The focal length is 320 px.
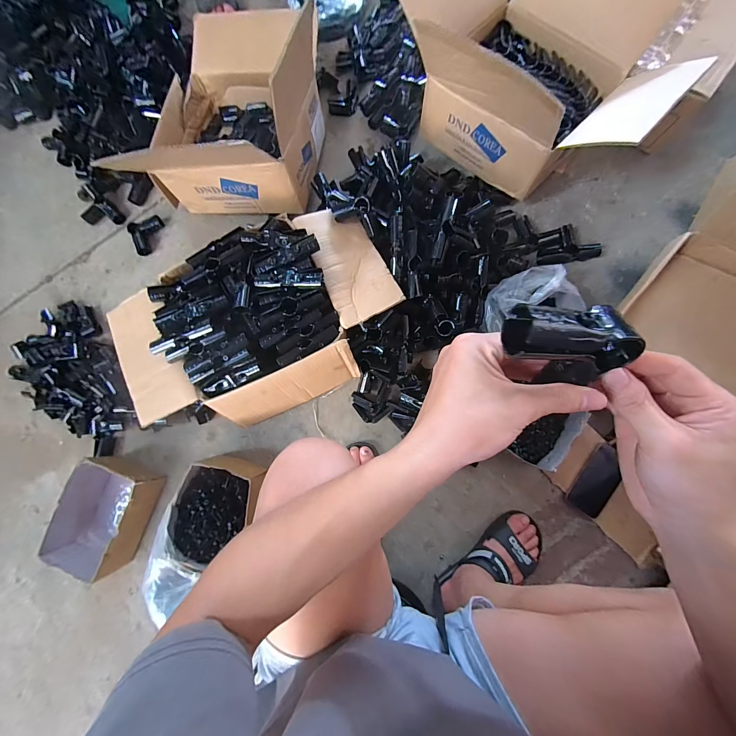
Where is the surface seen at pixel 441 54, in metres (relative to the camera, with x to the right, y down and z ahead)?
(0.137, -0.584, 0.596)

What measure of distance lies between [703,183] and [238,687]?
123.3 cm

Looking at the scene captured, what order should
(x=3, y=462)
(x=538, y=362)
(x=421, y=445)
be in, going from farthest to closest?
1. (x=3, y=462)
2. (x=538, y=362)
3. (x=421, y=445)

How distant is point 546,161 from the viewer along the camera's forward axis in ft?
2.131

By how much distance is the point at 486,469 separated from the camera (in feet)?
2.246

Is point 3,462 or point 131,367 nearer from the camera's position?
point 131,367

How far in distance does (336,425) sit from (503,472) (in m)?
0.376

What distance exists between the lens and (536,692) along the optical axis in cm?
36.2

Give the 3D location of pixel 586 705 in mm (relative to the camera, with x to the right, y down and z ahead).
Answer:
(224, 346, 328)

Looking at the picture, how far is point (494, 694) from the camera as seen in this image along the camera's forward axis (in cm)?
37.4

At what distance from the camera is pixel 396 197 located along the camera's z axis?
0.704 meters

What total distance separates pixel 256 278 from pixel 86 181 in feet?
2.091

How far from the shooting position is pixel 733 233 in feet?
1.881

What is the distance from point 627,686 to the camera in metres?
0.307

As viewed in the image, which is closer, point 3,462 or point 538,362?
point 538,362

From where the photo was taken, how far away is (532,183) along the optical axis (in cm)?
70.9

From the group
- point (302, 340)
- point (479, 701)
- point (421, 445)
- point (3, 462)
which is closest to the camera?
point (421, 445)

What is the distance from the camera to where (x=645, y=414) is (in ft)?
0.725

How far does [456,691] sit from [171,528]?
1.881 ft

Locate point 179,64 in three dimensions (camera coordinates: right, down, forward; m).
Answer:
(-0.494, -0.795, 0.838)

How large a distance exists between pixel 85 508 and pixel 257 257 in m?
0.670

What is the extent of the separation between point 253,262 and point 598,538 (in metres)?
0.894

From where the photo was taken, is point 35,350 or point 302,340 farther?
point 35,350
